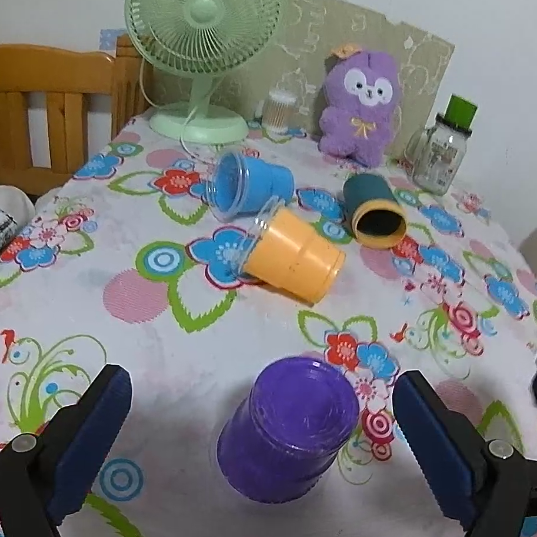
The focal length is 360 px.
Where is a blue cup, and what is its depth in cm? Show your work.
Location: (241, 187)
Edges: (242, 214), (260, 159)
Size in pixels = √((260 − 242)² + (214 − 159)²) = 58 px
Actual size ≈ 6.2 cm
Depth = focal length × actual size / size in pixels = 360 × 6.2 / 58 = 38.5 cm
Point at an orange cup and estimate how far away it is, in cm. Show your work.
Location: (283, 250)
Edges: (250, 229), (335, 278)
Size in pixels = √((335 − 250)² + (278 − 229)²) = 98 px
Actual size ≈ 8.0 cm
Depth = focal length × actual size / size in pixels = 360 × 8.0 / 98 = 29.4 cm
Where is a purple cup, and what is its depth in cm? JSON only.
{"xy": [300, 413], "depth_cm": 15.5}
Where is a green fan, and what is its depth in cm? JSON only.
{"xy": [204, 1], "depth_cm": 36.3}
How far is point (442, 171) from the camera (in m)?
0.57
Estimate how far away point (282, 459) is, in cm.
14.7
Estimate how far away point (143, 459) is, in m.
0.19
